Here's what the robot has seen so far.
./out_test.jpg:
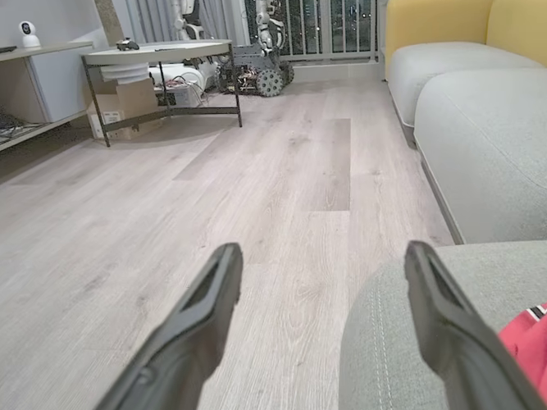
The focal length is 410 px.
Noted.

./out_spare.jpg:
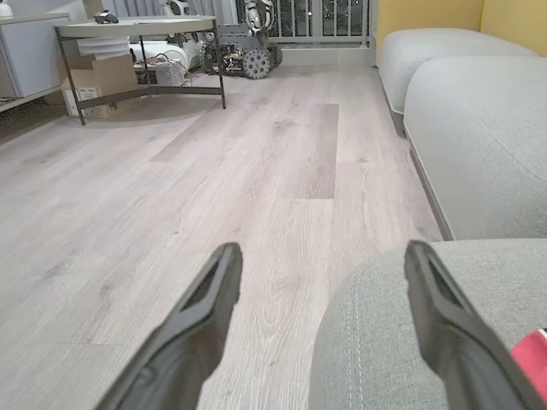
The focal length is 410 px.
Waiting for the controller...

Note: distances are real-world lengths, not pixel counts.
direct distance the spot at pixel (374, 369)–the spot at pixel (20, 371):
2 feet
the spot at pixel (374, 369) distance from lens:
1 foot
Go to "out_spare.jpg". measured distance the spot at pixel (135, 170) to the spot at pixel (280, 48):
8 feet
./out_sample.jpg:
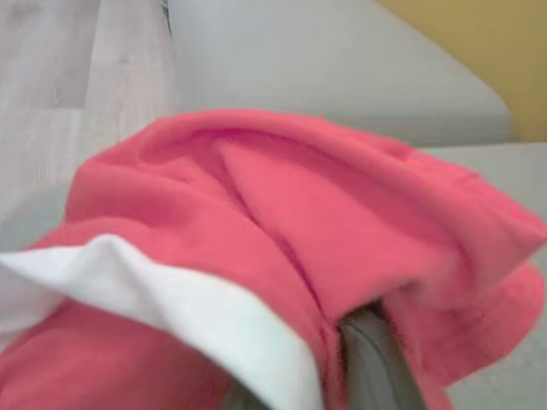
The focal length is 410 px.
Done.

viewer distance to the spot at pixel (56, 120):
4 feet
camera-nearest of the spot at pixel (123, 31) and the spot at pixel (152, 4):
the spot at pixel (123, 31)
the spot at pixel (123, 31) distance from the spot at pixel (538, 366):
6 feet
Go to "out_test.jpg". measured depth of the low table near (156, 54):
7 feet
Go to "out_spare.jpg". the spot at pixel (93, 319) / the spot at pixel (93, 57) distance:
6 feet
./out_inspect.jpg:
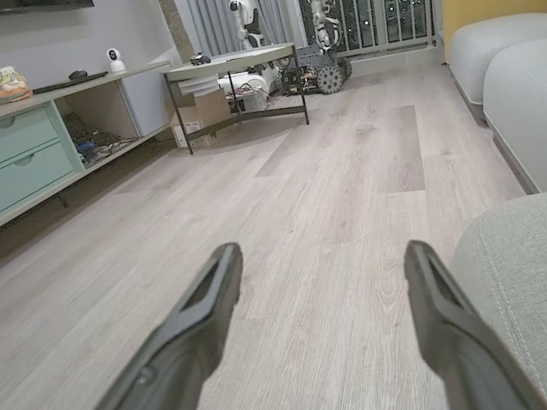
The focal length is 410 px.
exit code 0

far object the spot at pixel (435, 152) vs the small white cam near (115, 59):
the small white cam near (115, 59)
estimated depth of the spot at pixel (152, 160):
8 feet
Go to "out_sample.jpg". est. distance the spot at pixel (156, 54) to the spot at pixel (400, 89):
4 feet
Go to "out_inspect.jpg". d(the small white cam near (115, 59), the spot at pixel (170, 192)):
4 feet
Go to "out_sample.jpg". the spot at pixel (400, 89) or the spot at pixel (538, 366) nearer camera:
the spot at pixel (538, 366)
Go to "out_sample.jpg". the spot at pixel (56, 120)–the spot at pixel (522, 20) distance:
4 feet
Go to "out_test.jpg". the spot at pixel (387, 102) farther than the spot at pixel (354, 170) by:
3 feet
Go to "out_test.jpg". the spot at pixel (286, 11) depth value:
12 feet
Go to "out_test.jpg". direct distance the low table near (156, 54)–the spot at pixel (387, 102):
5 feet
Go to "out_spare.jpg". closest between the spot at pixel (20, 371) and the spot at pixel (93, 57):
the spot at pixel (20, 371)
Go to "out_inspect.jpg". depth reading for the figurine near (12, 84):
6 feet
